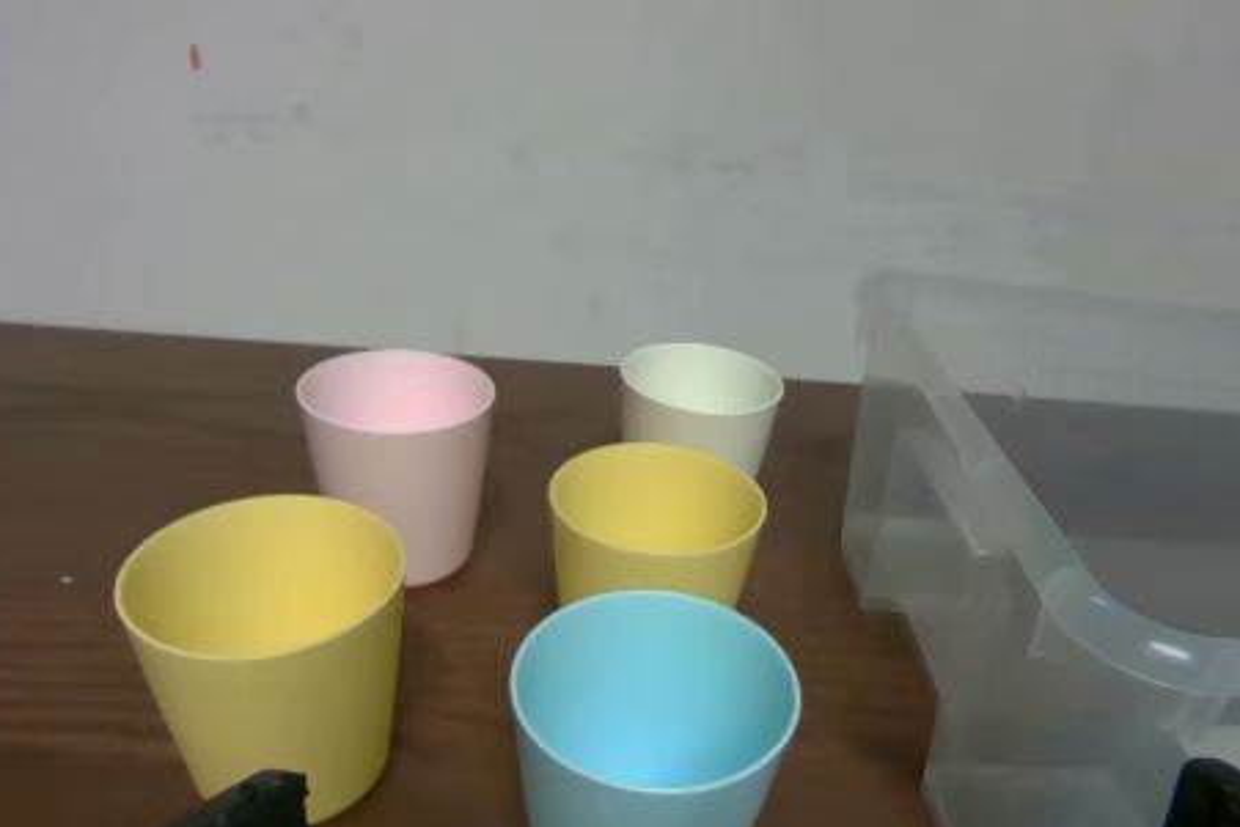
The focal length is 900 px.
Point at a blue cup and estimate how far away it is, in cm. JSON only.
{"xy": [655, 685], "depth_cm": 27.6}
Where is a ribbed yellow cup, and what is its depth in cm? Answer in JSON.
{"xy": [259, 589], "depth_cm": 29.1}
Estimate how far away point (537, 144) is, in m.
0.531
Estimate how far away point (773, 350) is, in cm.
61.9
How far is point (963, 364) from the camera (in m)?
0.429
